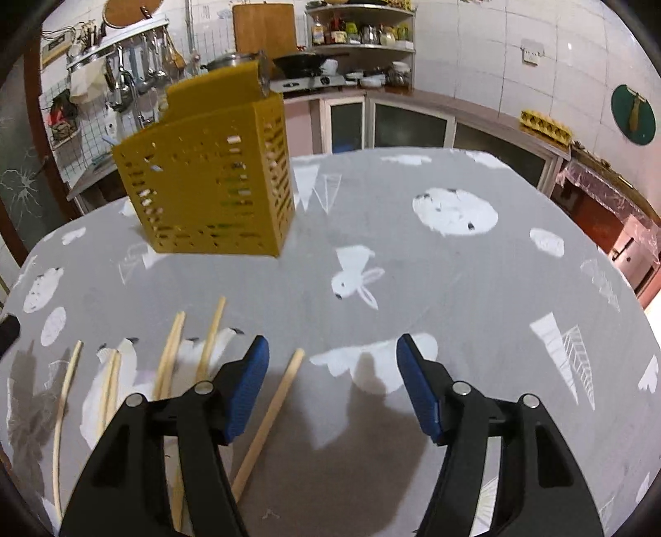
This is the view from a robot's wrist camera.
Operator: How far is the single chopstick seen at column 269, row 421 from where the picture was taken?
Robot: roughly 12.2 centimetres
Operator: Tell me the distance from the camera to the point at column 320, row 144.
Robot: roughly 123.5 centimetres
Operator: How far back from the lens is the point at column 175, row 183?
Robot: roughly 17.3 centimetres
Operator: what's the real distance the single chopstick seen at column 269, row 421 to the point at column 455, row 140
Robot: roughly 128.3 centimetres
Operator: distance from the point at column 175, row 183 to the point at column 177, row 272?
Robot: roughly 8.4 centimetres
